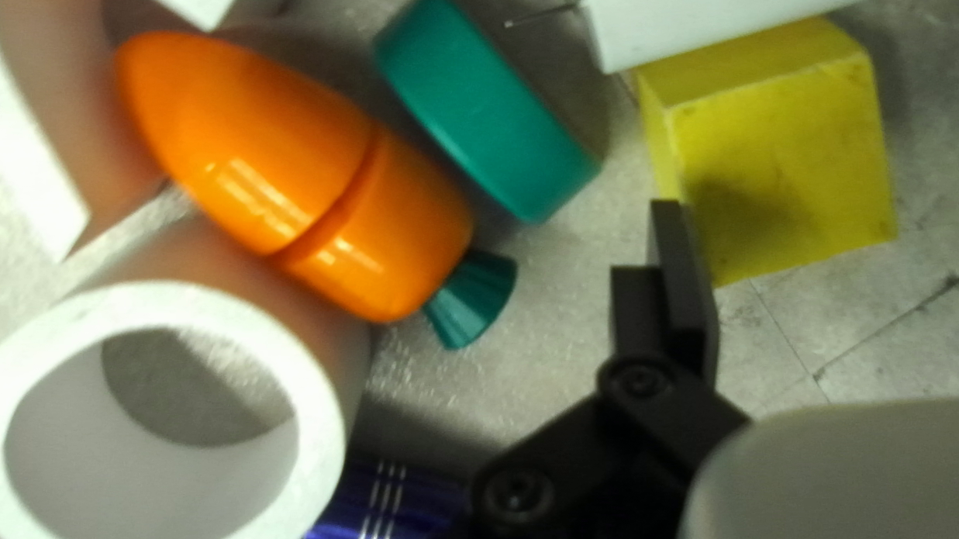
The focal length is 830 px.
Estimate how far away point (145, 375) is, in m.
0.184
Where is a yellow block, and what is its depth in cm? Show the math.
Position in the image: (757, 104)
Endpoints: (742, 37), (800, 264)
Size in the image = sqrt((800 - 742)^2 + (264 - 37)^2) = 234 px
Real size: about 4.6 cm
Distance from the camera = focal length * real size / size in the image = 830 * 4.6 / 234 = 16.3 cm
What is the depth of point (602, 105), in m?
0.179
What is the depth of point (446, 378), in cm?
19.2
